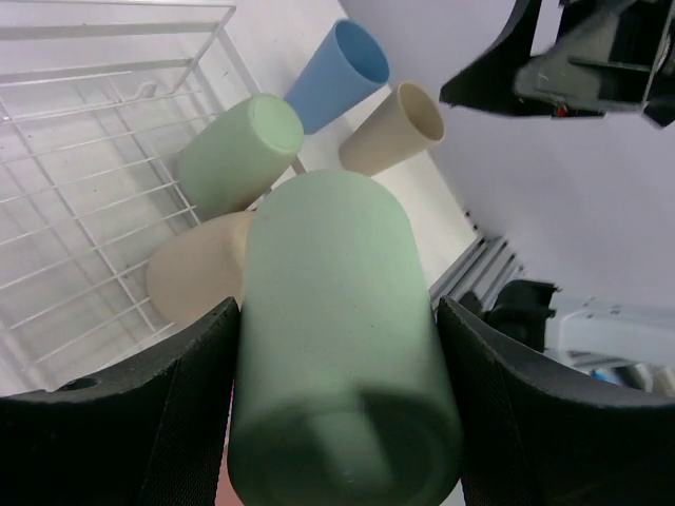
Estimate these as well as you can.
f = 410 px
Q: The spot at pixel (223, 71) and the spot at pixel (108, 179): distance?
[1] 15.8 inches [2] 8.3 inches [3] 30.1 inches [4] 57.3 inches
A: 2
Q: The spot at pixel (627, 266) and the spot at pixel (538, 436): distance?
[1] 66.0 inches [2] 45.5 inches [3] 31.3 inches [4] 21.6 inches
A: 3
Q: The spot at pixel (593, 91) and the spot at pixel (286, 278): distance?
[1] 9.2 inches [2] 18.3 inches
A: 1
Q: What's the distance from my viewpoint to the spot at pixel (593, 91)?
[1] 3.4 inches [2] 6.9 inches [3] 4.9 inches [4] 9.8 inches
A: 4
